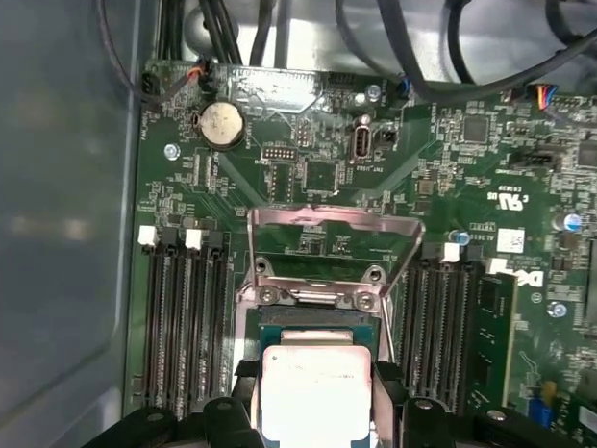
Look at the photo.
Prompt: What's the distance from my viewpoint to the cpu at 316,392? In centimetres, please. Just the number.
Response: 14.5

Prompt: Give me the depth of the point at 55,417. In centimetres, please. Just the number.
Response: 13.4

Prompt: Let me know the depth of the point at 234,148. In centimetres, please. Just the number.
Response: 18.5

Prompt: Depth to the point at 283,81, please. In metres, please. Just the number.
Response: 0.185

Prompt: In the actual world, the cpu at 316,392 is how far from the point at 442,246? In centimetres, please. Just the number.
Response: 8.4

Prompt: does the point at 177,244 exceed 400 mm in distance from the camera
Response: No.

